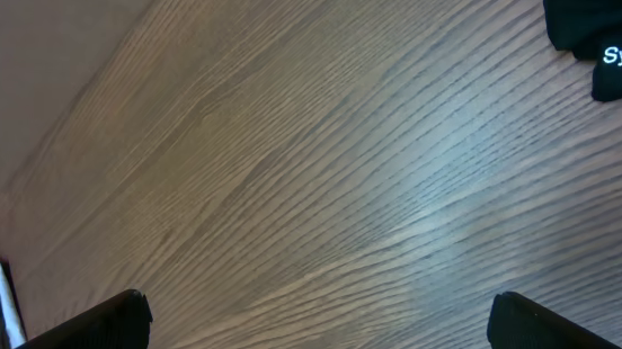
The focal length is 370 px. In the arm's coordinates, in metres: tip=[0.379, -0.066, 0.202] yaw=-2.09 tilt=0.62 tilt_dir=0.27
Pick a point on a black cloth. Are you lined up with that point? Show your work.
Black cloth: pixel (613, 14)
Where the gripper would land if it went straight down: (444, 220)
Offset right in the picture ≈ 0.096 m
Offset up in the picture ≈ 0.128 m
Picture right, in the arm's axes = (cos(yaw), sin(yaw)) = (cos(-2.09), sin(-2.09)) = (-0.496, -0.868)
Picture up, in the arm's axes = (-sin(yaw), cos(yaw)) = (0.868, -0.496)
Move = offset right × picture right + offset up × picture up = 0.096 × (-0.496, -0.868) + 0.128 × (0.868, -0.496) = (0.063, -0.147) m
New position = tip + move = (0.379, -0.066) + (0.063, -0.147) = (0.442, -0.213) m
Distance to move = √(0.063² + (-0.147)²) = 0.160 m
Lined up (within 0.02 m)? 0.160 ≥ 0.02, so no
